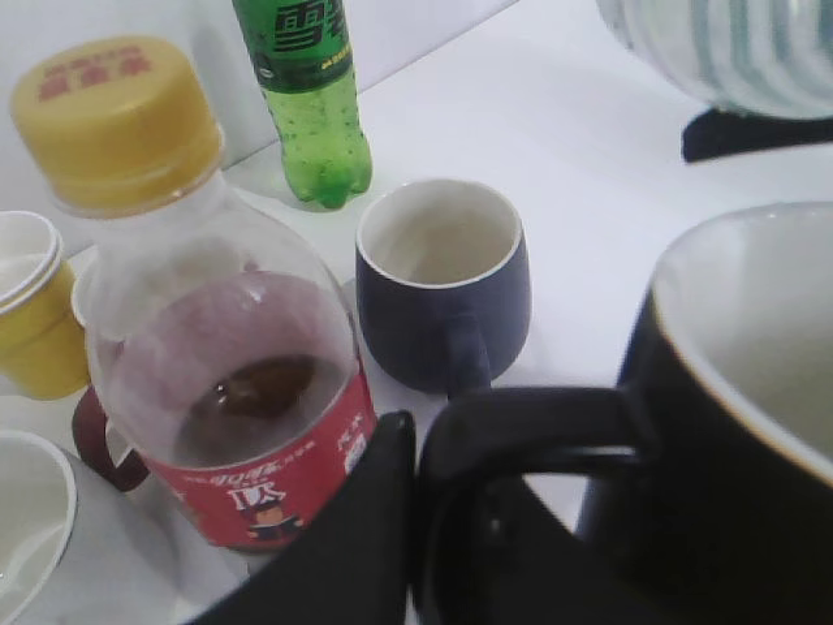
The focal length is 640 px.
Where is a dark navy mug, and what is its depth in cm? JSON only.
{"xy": [441, 287], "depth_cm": 25.5}
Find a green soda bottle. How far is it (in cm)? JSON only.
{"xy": [311, 90], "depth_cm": 37.2}
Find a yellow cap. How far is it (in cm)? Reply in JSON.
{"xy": [120, 124], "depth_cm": 10.4}
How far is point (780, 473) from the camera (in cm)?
6.9
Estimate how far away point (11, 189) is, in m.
0.401
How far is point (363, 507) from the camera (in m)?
0.084
